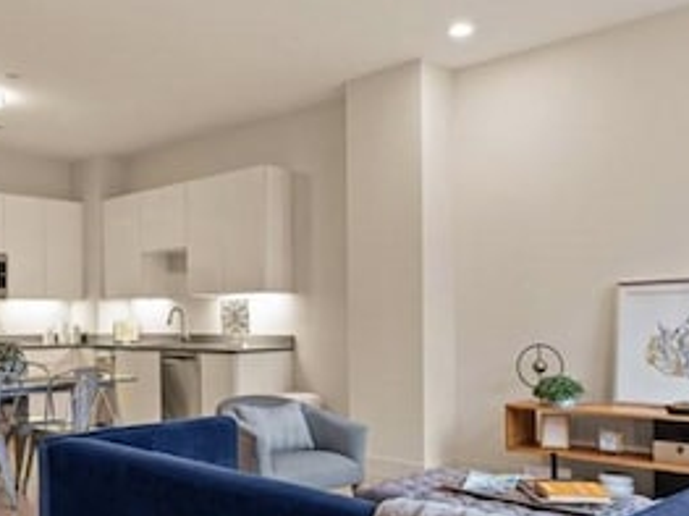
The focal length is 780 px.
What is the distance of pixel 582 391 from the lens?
15.7 feet

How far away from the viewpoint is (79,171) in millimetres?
8473

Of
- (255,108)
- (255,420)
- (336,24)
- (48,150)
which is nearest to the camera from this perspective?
(255,420)

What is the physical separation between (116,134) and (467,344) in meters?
4.02

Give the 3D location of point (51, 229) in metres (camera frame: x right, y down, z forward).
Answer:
(-3.08, -0.29, 7.98)

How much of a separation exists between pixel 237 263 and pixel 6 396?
7.95 feet

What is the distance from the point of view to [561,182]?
17.0 feet

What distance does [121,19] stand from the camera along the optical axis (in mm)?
4668

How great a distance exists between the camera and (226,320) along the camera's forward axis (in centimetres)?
717

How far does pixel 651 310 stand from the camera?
4.67 metres

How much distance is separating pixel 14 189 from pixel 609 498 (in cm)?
709

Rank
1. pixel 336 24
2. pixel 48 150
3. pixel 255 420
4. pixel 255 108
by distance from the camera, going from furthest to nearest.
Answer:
pixel 48 150 > pixel 255 108 > pixel 336 24 > pixel 255 420

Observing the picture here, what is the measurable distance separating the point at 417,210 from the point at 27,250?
171 inches

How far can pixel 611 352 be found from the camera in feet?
15.9

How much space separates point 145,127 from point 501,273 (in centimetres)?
365

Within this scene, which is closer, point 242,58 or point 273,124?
point 242,58

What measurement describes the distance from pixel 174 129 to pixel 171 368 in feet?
7.38

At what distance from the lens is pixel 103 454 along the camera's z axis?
7.33ft

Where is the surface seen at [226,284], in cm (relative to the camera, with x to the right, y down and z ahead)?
(-104, 24, 671)

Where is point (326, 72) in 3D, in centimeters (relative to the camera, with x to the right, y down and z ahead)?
(-15, -133, 577)

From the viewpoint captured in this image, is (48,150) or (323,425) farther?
(48,150)

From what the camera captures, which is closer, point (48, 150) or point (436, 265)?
point (436, 265)

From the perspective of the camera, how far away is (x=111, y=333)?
819 cm
